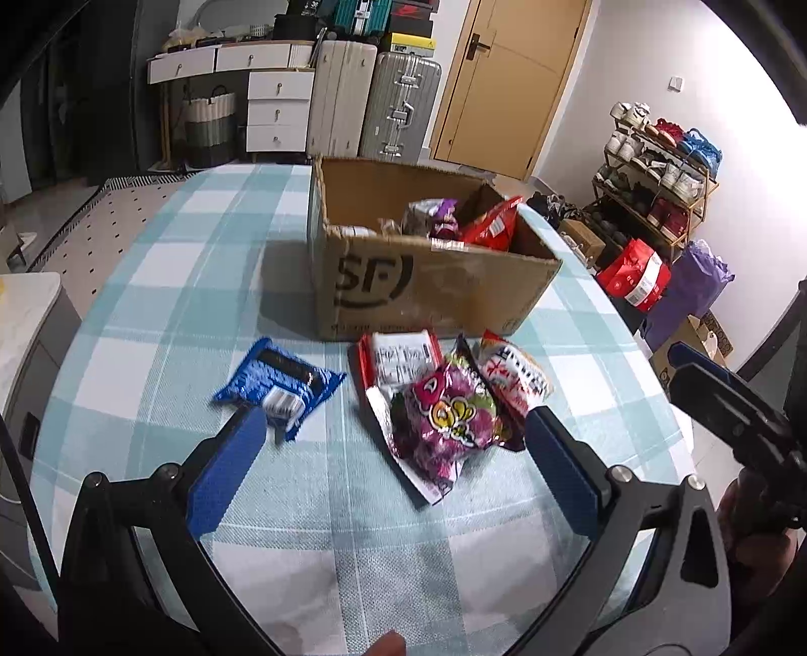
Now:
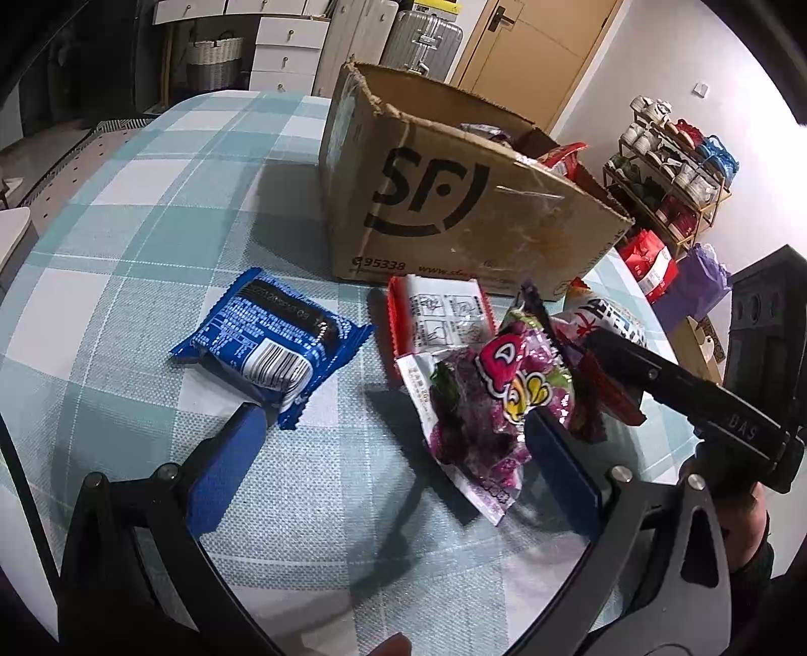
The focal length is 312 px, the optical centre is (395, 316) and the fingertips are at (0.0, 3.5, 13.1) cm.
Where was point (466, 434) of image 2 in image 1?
[412, 439]
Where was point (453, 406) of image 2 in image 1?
[405, 420]
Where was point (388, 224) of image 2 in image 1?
[350, 302]
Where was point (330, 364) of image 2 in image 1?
[318, 399]
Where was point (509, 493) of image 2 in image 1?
[446, 483]
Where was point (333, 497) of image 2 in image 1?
[322, 486]
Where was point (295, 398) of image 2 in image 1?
[295, 422]
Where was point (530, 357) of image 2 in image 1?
[451, 387]
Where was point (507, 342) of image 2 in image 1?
[432, 378]
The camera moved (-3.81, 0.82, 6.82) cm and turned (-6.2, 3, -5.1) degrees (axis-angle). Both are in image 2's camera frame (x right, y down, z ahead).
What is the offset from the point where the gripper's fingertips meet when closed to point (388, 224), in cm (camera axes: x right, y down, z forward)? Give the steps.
Match in image 1: (350, 302)
Lens distortion: small
With the camera's turn undone = (350, 302) rotated by (6.2, -3, 5.1) degrees = (336, 263)
Disparity in x = 336 - 388 = -52 px
Pixels from centre = 336 - 395 = -59 px
Depth = (focal length * move right - pixels from centre * move ahead) / disparity = (312 * (-3.81) - (-59) * 6.82) / (-52) = (-1188.72 - (-402.38)) / (-52) = -786.34 / (-52) = 15.1 cm
Right of the camera = (x - centre x) * depth / focal length = (388 - 395) * 15.1 / 312 = -0.3 cm
Down from the camera = (y - centre y) * depth / focal length = (224 - 316) * 15.1 / 312 = -4.5 cm
Offset = (right, down, depth) - fingertips = (-0.3, -4.5, 15.1) - (0.0, 3.5, 13.1) = (-0.3, -8.0, 2.0) cm
If I closed now, would that point be between the fingertips? no
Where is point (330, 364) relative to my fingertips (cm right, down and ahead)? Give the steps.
Match in image 1: (318, 399)
Lens distortion: too large to triangulate
Depth by eye: about 12.7 cm
Right of the camera = (x - centre x) * depth / focal length = (330 - 395) * 12.7 / 312 = -2.6 cm
Down from the camera = (y - centre y) * depth / focal length = (364 - 316) * 12.7 / 312 = 2.0 cm
Offset = (right, down, depth) - fingertips = (-2.6, 2.0, 12.7) - (0.0, 3.5, 13.1) = (-2.6, -1.5, -0.4) cm
If I closed now, would that point be between the fingertips? maybe
